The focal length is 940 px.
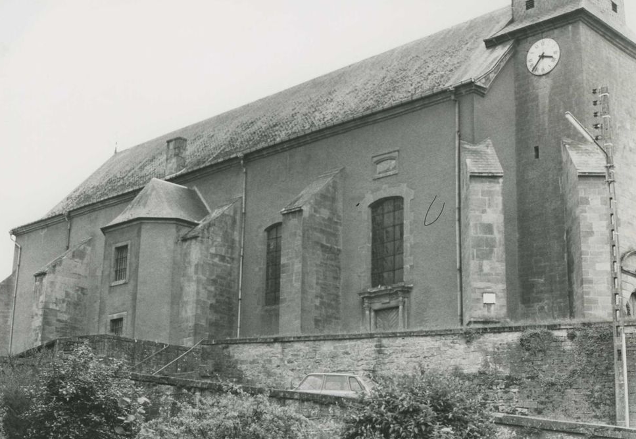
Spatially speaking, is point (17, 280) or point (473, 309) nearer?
point (473, 309)

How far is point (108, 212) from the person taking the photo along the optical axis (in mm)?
44792

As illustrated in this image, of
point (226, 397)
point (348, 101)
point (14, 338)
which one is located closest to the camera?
point (226, 397)

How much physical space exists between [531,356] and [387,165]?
11.7m

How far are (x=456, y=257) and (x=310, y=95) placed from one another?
13.3 metres

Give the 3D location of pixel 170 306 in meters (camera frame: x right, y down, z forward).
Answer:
(-5.67, 3.34, 36.02)

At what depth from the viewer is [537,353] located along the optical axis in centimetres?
2281

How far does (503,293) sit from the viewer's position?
27793 mm

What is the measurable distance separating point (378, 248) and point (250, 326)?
638 cm

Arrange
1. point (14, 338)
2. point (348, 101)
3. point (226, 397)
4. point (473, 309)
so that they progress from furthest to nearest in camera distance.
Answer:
point (14, 338)
point (348, 101)
point (473, 309)
point (226, 397)

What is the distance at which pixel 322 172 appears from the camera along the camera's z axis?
34.9 m

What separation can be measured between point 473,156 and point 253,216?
10.8 metres

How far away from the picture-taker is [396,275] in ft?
105

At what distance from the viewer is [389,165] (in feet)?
108

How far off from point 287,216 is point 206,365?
256 inches

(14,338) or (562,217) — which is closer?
(562,217)

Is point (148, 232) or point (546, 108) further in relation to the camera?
point (148, 232)

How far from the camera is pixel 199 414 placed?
1748 centimetres

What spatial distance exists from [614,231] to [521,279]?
196 inches

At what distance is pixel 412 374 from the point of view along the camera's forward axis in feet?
51.1

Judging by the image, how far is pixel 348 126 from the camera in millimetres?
34252

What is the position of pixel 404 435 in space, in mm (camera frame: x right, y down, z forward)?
(1319, 3308, 14401)

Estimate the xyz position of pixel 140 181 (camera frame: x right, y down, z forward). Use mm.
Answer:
(-8408, -1791, 44514)
